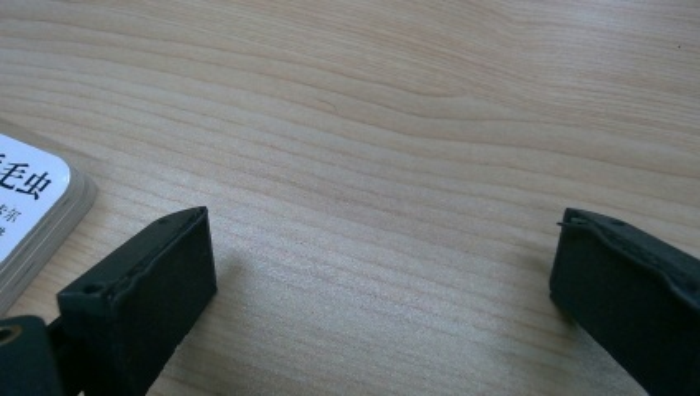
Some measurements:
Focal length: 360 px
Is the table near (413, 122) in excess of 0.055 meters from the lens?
Yes
